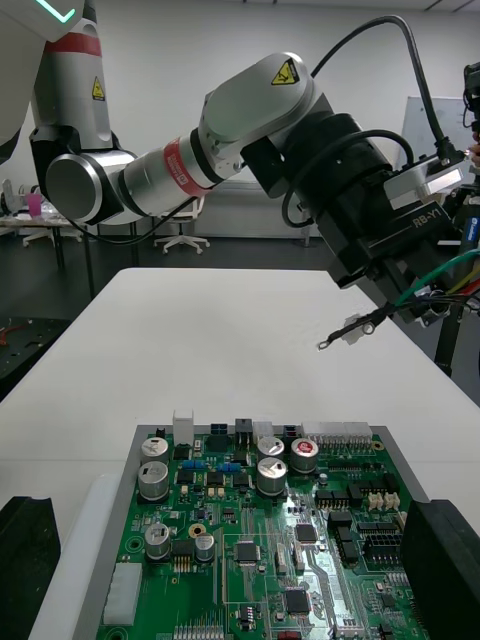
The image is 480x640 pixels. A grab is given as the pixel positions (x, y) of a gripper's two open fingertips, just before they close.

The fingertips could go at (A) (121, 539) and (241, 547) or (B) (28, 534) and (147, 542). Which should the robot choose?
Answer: A

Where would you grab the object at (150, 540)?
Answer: [[143, 525], [216, 577]]

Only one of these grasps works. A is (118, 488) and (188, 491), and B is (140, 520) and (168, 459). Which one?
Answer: A

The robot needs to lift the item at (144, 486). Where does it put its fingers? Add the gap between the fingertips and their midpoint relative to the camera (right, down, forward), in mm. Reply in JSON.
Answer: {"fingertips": [[121, 492], [187, 481]], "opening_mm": 39, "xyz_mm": [-48, 100, 237]}

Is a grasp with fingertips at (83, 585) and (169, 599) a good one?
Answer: Yes

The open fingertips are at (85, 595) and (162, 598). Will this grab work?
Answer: Yes

